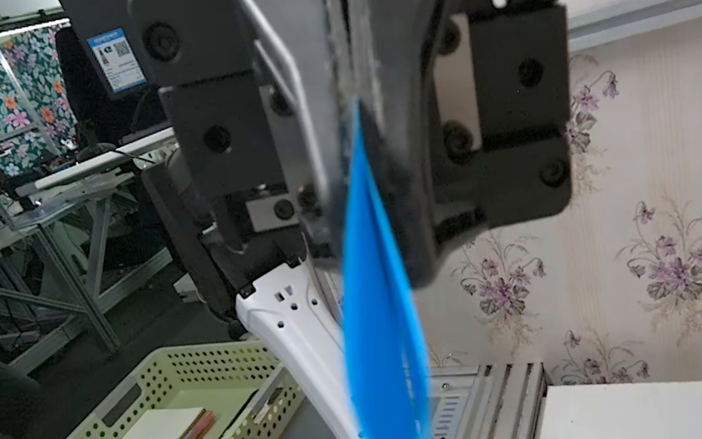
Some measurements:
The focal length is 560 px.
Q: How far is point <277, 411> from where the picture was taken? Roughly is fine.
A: Depth: 77 centimeters.
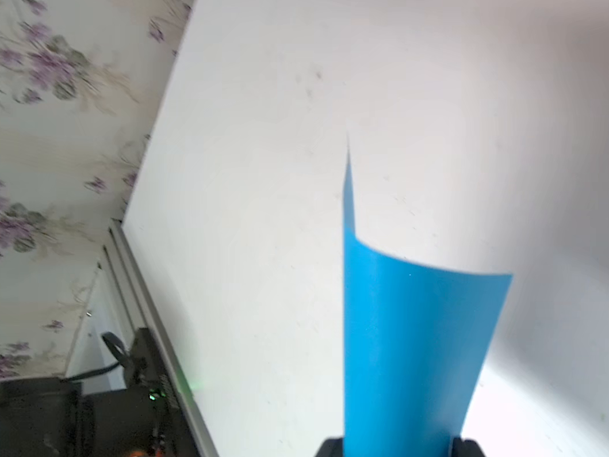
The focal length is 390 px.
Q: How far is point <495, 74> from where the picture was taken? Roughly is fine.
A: Depth: 19 centimeters.
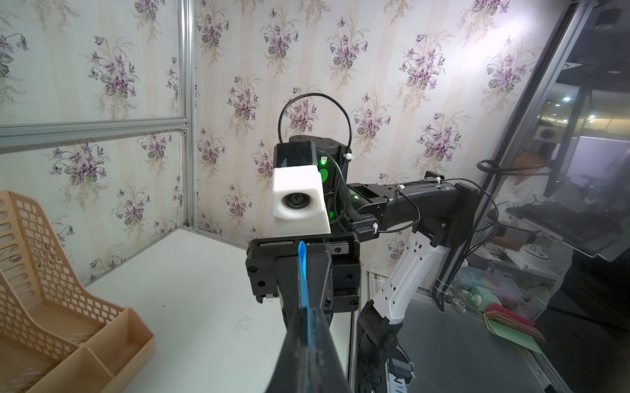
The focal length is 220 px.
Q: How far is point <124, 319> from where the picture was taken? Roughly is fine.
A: Depth: 45 centimeters.
